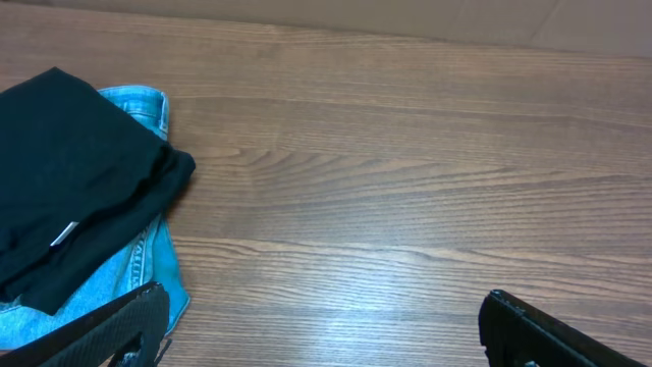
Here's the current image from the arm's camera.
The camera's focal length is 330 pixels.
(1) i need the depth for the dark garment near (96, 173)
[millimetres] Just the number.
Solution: 323
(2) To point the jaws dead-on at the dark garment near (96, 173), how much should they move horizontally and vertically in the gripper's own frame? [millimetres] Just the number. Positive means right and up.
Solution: [-227, -61]
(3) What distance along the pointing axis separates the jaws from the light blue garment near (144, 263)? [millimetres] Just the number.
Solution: 185
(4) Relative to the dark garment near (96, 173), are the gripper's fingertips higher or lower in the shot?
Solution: lower
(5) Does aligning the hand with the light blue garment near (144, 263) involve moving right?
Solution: no
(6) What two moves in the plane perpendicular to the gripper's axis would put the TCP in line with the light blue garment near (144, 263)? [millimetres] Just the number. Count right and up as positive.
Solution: [-180, -140]
